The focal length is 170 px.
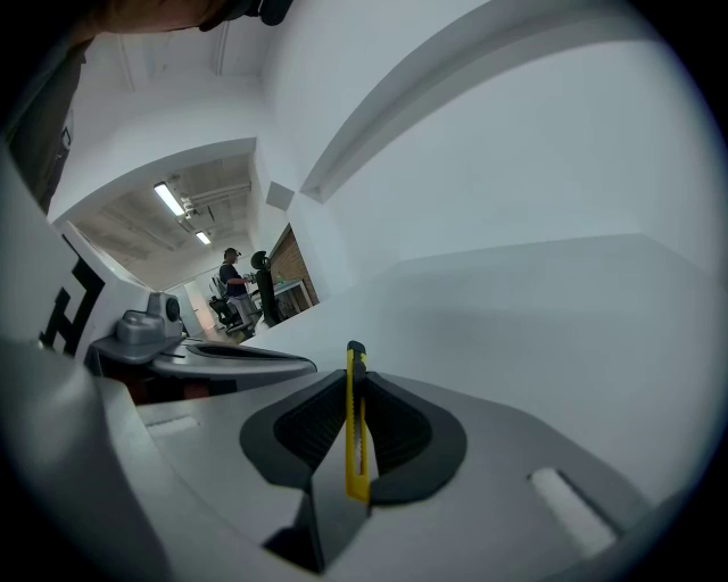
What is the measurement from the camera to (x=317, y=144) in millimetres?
820

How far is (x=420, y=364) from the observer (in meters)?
0.222

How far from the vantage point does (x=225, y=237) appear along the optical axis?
4.763 metres

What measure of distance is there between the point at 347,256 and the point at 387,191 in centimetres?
65.7

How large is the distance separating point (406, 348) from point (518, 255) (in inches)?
17.61

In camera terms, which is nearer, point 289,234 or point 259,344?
point 259,344

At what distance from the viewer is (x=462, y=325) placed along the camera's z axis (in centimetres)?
25.7

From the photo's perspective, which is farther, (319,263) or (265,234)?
(265,234)

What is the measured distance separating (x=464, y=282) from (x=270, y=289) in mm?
1680

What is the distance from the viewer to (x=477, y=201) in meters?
0.525

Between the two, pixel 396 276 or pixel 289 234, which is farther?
pixel 289 234

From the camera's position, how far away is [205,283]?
180.88 inches

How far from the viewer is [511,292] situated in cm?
27.1

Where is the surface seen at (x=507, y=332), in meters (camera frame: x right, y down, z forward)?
(0.206, 0.063, 0.196)

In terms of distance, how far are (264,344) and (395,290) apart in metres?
0.425

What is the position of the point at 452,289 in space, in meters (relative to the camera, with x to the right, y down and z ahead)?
(0.219, 0.003, 0.390)

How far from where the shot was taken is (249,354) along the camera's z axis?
10.5cm
